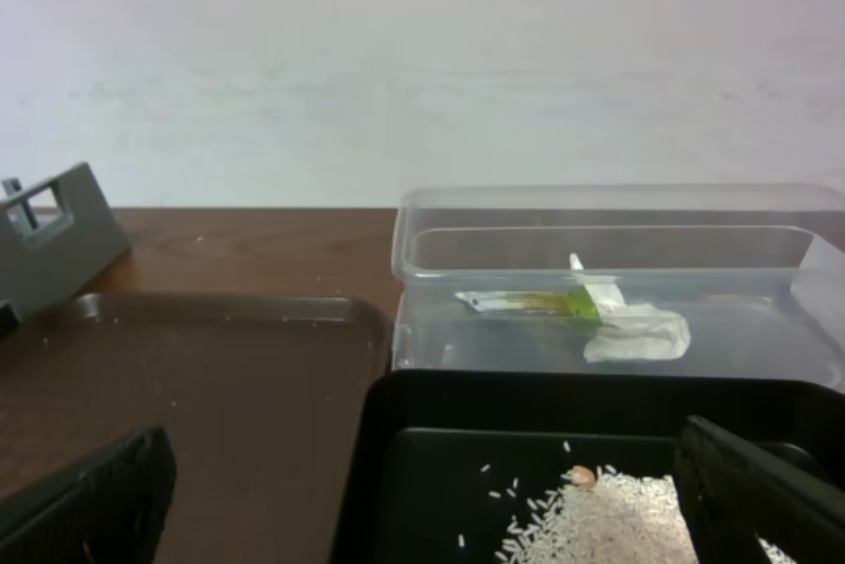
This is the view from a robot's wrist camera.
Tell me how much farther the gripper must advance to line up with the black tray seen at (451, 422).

about 179 millimeters

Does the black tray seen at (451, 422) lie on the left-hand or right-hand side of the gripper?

right

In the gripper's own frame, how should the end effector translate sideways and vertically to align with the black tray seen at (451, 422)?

right 23 millimeters and down 140 millimeters

